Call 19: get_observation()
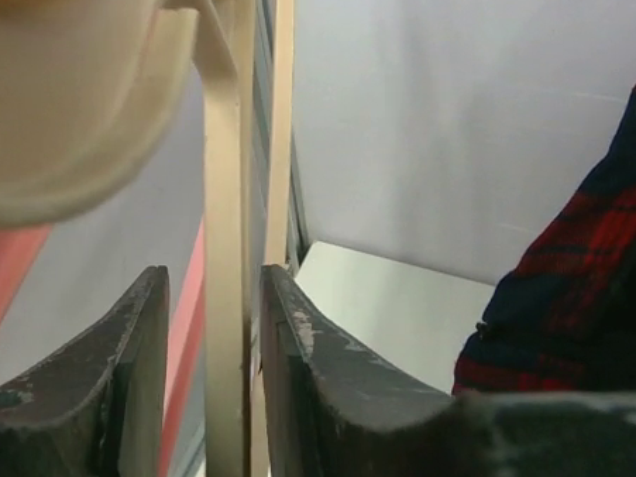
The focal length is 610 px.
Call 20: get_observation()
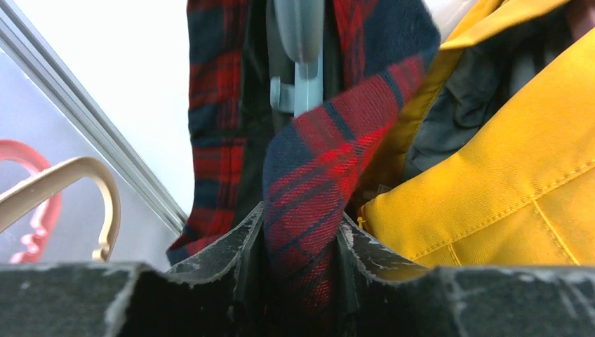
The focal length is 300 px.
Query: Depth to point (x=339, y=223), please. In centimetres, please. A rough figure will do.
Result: 10
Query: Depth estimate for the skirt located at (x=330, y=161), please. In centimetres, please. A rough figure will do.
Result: 9
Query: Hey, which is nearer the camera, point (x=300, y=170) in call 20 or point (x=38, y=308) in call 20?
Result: point (x=38, y=308) in call 20
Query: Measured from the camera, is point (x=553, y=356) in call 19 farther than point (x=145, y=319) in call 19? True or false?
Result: True
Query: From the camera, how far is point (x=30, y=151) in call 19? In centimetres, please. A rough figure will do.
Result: 6
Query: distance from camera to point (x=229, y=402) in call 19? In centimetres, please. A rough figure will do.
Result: 12
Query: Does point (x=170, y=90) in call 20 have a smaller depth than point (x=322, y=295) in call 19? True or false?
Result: True
